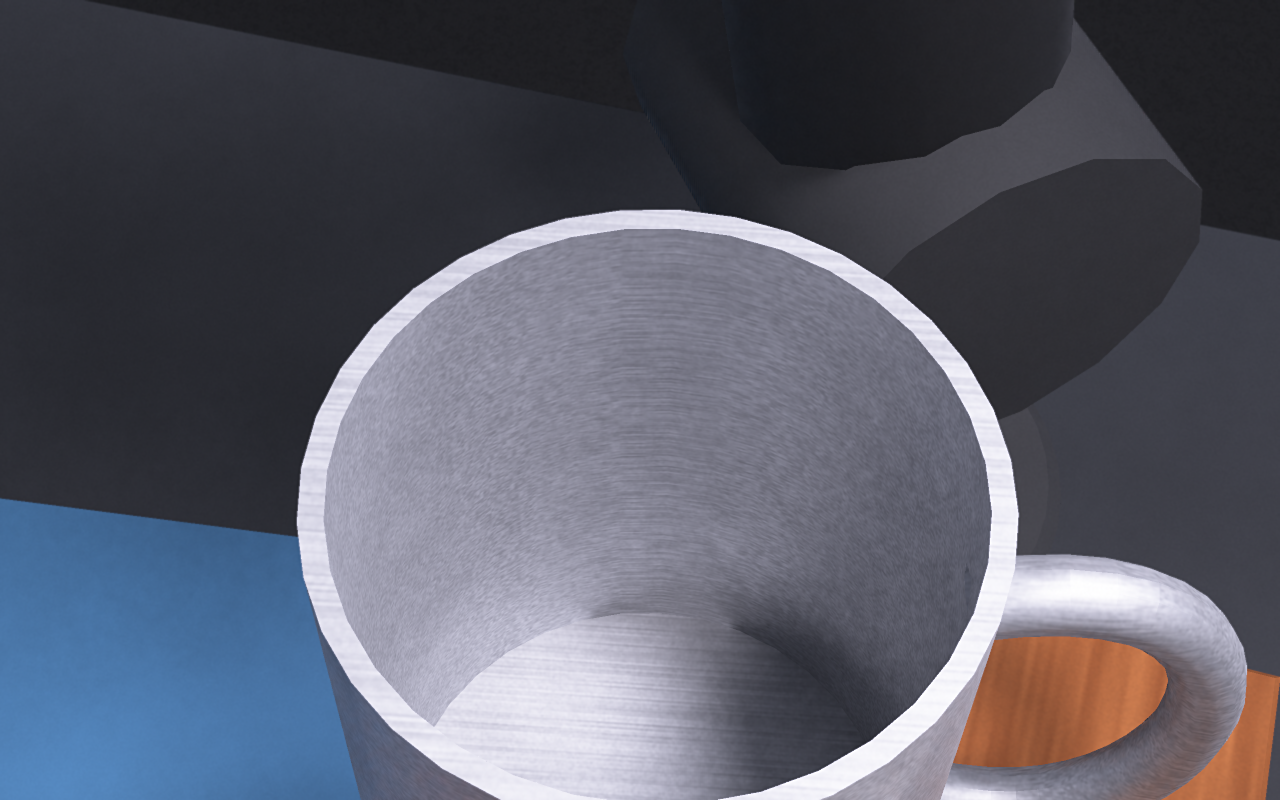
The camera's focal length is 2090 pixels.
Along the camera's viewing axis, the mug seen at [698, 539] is 32.4 cm out.
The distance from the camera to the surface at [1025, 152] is 39.6 cm.
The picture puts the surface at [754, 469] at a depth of 30.2 cm.
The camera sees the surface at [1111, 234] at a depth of 42.1 cm.
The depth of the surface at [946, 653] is 27.0 cm.
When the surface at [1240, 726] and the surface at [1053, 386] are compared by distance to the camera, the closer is the surface at [1240, 726].
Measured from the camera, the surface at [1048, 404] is 62.1 cm away.
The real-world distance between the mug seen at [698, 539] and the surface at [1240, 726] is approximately 9.6 cm.
